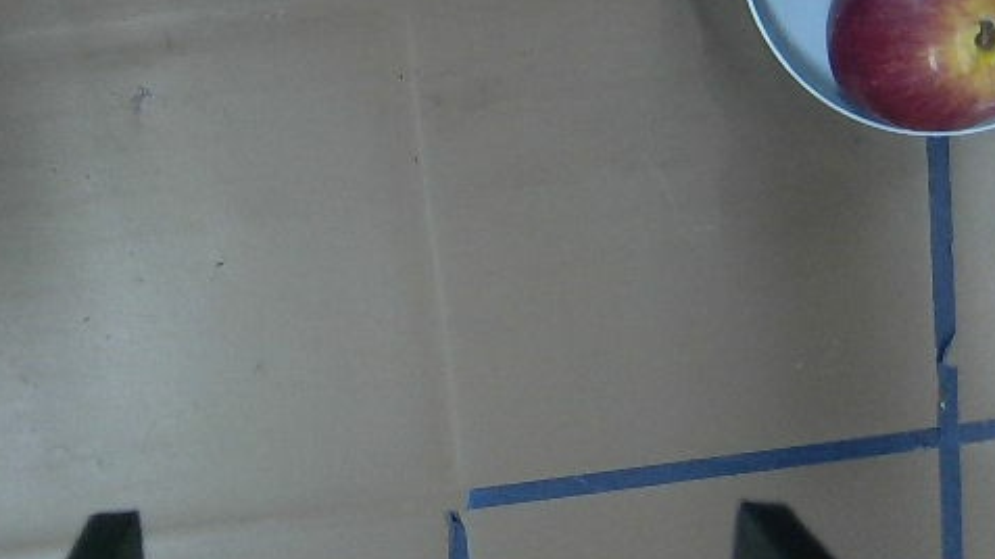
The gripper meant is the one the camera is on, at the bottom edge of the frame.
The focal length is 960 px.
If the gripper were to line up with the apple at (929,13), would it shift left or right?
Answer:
right
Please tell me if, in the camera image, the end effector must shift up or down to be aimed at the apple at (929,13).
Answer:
up
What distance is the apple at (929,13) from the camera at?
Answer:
about 362 mm
